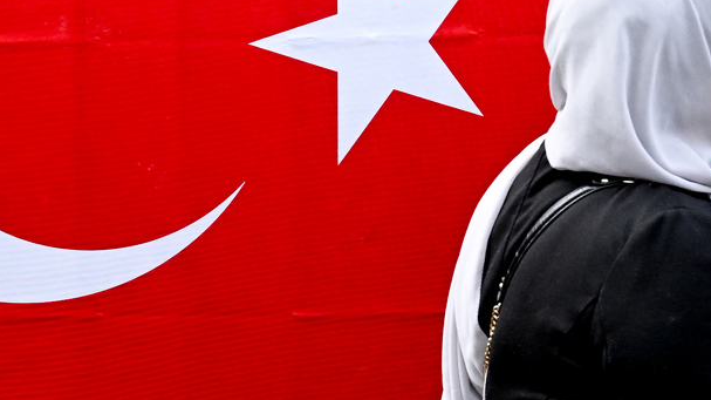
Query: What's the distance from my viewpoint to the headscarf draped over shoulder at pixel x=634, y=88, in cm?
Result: 124.8
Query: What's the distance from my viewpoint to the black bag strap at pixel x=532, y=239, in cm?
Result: 128.3
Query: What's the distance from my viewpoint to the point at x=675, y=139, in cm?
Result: 125.3
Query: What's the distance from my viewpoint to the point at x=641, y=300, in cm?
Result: 114.1
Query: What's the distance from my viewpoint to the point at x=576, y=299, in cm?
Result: 118.2
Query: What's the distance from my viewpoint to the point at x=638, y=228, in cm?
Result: 117.4
